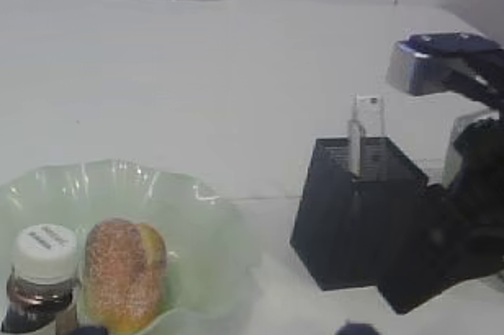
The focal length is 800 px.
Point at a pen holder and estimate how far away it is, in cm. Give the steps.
Pixel: (349, 223)
Endpoints: (338, 288), (377, 138)
Span in the image = sqrt((377 - 338)^2 + (288 - 138)^2) = 155 px
Real span ≈ 13.3 cm
Distance from the camera = focal length * real span / span in the image = 800 * 13.3 / 155 = 68.6 cm
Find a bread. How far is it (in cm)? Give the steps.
Pixel: (125, 272)
Endpoints: (120, 334), (127, 221)
Span in the image = sqrt((127 - 120)^2 + (334 - 221)^2) = 113 px
Real span ≈ 8.6 cm
Distance from the camera = focal length * real span / span in the image = 800 * 8.6 / 113 = 60.9 cm
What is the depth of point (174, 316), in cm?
62.1
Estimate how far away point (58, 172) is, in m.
0.684
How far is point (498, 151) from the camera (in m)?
0.463
